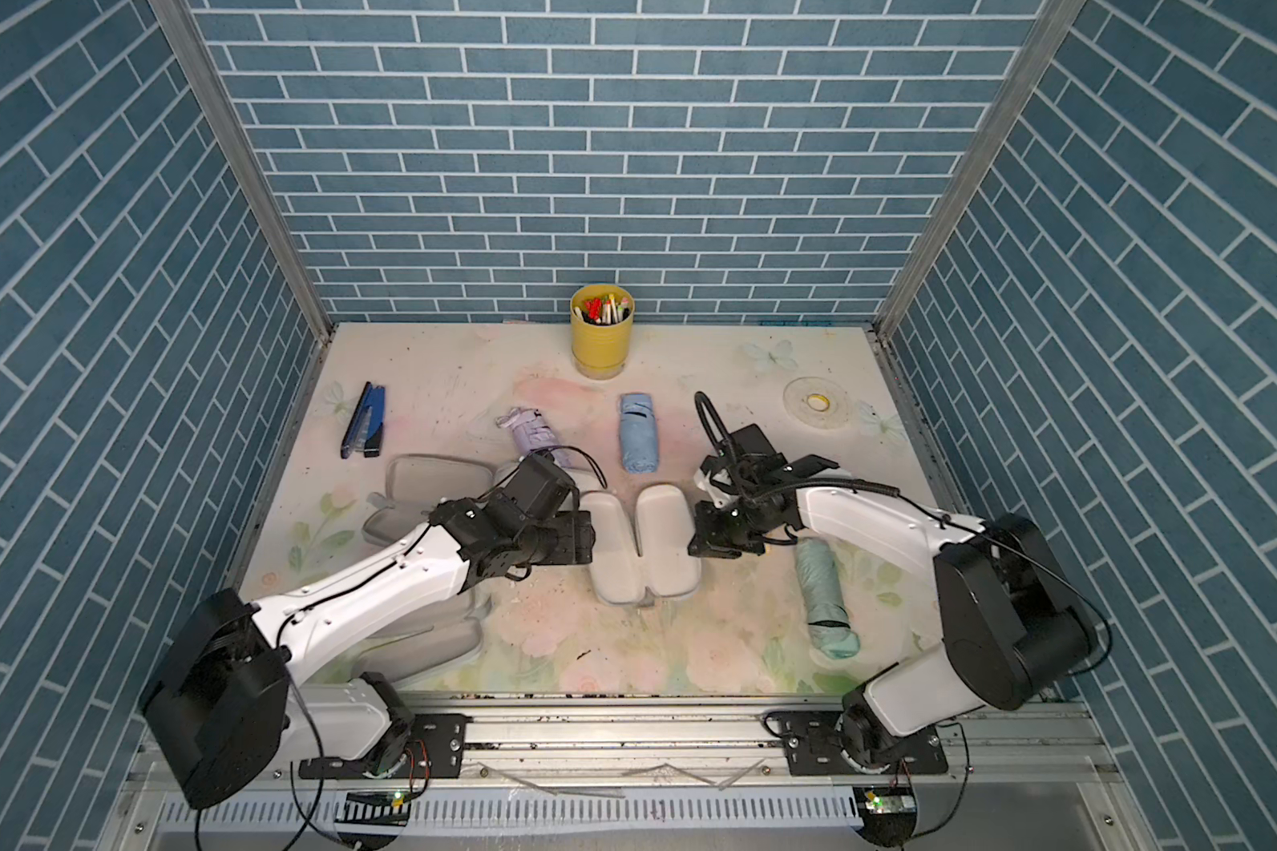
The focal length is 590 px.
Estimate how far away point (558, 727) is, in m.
0.77
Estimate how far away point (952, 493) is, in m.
1.05
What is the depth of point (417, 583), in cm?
52.1
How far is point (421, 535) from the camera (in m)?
0.54
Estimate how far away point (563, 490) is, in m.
0.66
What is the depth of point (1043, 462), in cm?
85.1
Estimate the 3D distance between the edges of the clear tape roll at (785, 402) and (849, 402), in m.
0.12
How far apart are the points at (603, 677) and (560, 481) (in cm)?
34.3
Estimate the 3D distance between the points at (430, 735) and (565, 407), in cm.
56.2
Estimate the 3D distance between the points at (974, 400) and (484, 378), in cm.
87.6
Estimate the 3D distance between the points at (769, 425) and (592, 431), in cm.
32.6
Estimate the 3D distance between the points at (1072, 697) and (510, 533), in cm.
81.6
